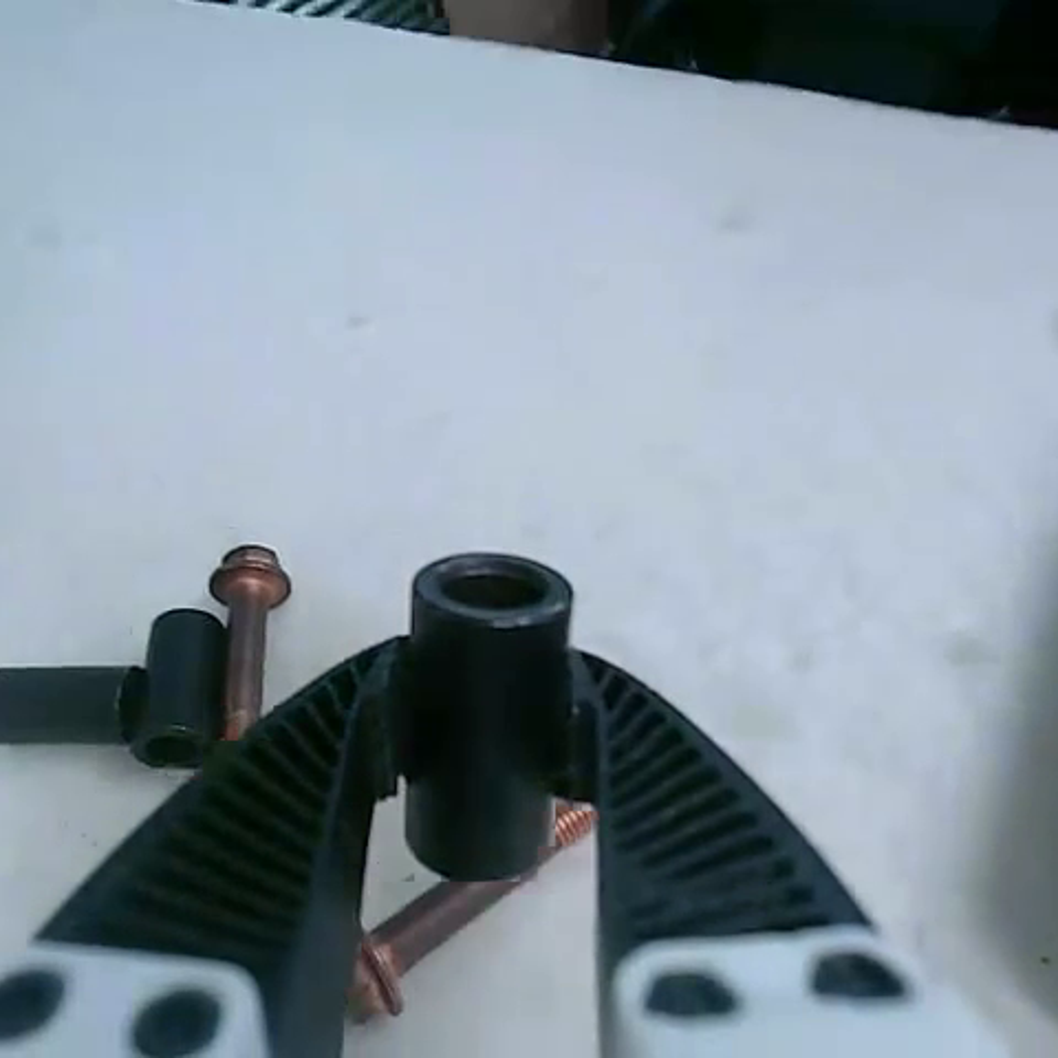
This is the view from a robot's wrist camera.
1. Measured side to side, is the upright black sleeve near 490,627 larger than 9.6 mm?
yes
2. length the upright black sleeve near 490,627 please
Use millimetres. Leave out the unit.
42
